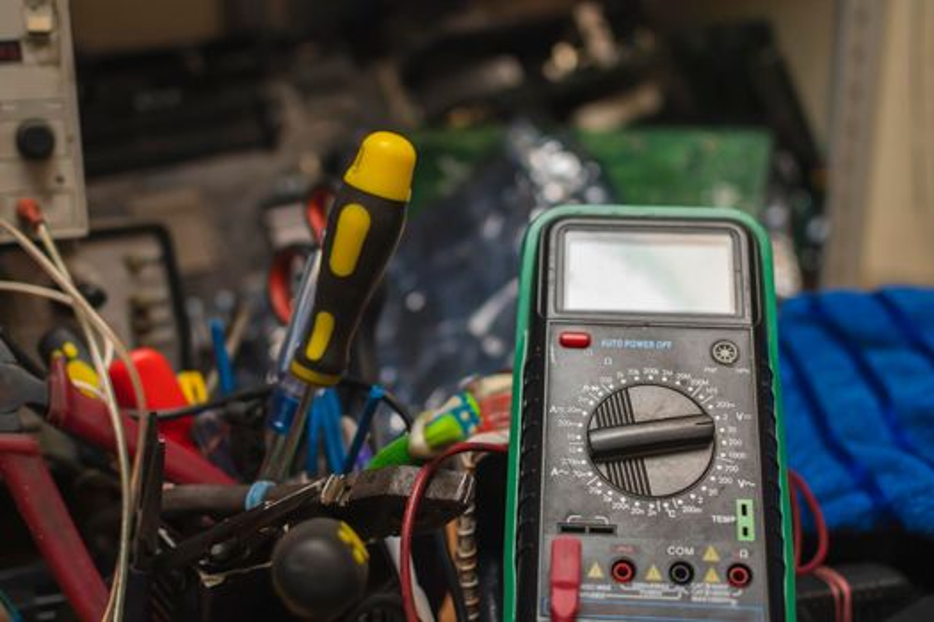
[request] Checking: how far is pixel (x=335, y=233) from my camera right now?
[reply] That's 74.1 centimeters.
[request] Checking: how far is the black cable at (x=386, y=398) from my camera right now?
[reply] That's 81.5 centimeters.
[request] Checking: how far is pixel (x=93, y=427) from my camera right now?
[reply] That's 77.4 centimeters.
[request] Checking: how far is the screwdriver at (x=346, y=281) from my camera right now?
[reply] That's 74.7 centimeters.
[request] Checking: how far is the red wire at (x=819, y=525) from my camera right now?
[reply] That's 83.8 centimeters.
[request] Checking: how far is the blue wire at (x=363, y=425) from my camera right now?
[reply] That's 80.9 centimeters.
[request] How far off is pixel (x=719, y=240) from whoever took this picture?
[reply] 81.1 centimeters.
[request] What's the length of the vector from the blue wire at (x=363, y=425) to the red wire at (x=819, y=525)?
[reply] It's about 19.8 centimeters.
